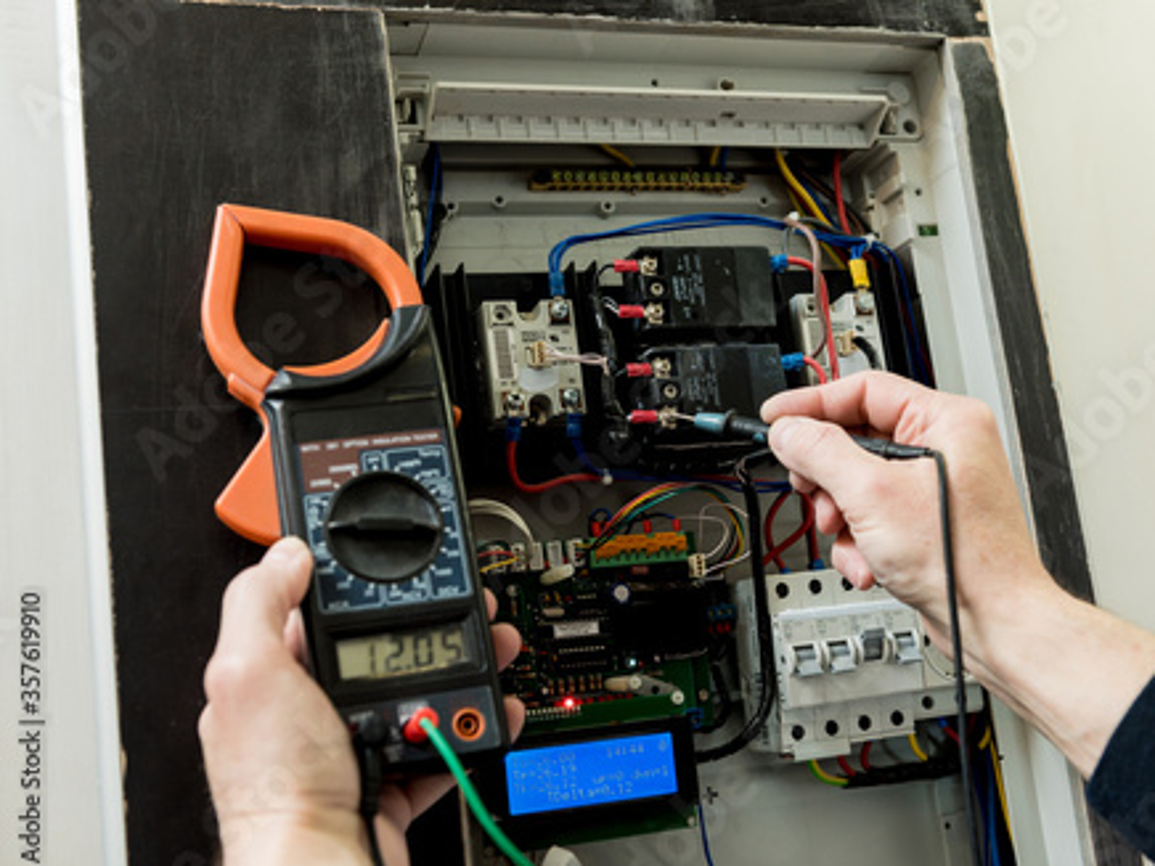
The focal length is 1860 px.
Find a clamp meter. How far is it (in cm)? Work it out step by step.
Position in the image: (366, 499)
Endpoints: (276, 213), (441, 764)
Size in pixels = sqrt((441 - 276)**2 + (764 - 213)**2) = 575 px
Real size ~ 22.4 cm
Distance from the camera = focal length * real size / size in pixels = 1860 * 22.4 / 575 = 72.5 cm
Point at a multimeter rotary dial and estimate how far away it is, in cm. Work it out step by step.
Position in the image: (385, 528)
Endpoints: (327, 517), (443, 538)
Size in pixels = sqrt((443 - 327)**2 + (538 - 517)**2) = 118 px
Real size ~ 4.6 cm
Distance from the camera = focal length * real size / size in pixels = 1860 * 4.6 / 118 = 72.5 cm
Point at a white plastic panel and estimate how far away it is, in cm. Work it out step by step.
Position in the image: (652, 115)
Endpoints: (435, 109), (880, 120)
Size in pixels = sqrt((880 - 435)**2 + (120 - 109)**2) = 445 px
Real size ~ 22.2 cm
Distance from the camera = focal length * real size / size in pixels = 1860 * 22.2 / 445 = 92.8 cm
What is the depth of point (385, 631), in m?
0.71
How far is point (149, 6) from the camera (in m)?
0.80
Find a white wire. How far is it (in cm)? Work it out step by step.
Position in the image: (814, 279)
Endpoints: (798, 215), (830, 369)
Size in pixels = sqrt((830 - 798)**2 + (369 - 215)**2) = 157 px
Real size ~ 8.1 cm
Distance from the camera = focal length * real size / size in pixels = 1860 * 8.1 / 157 = 96.0 cm
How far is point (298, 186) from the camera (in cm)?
80.0
